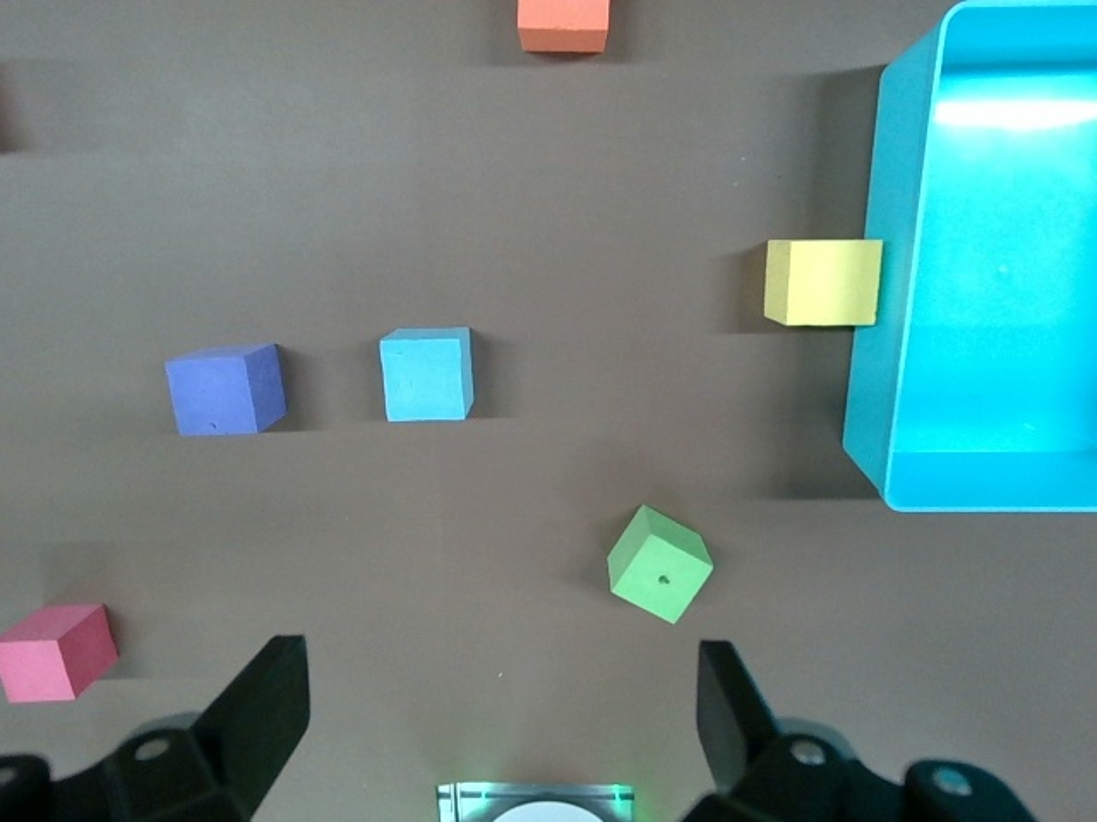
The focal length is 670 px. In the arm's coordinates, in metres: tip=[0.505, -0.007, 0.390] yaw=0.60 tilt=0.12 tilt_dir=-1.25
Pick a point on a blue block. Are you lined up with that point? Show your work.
Blue block: pixel (424, 360)
Where the gripper would land: (551, 374)
Error right in the image ≈ -0.092 m
Error up in the image ≈ 0.022 m
Image right, in the arm's axes = (cos(yaw), sin(yaw)) = (cos(0.60), sin(0.60)) = (0.825, 0.565)
Image up, in the arm's axes = (-sin(yaw), cos(yaw)) = (-0.565, 0.825)
Move = error right × image right + error up × image up = -0.092 × (0.825, 0.565) + 0.022 × (-0.565, 0.825) = (-0.088, -0.034) m
New position = tip + move = (0.505, -0.007) + (-0.088, -0.034) = (0.417, -0.041) m
Distance to move = √((-0.088)² + (-0.034)²) = 0.094 m
Lined up (within 0.02 m)? 0.094 ≥ 0.02, so no
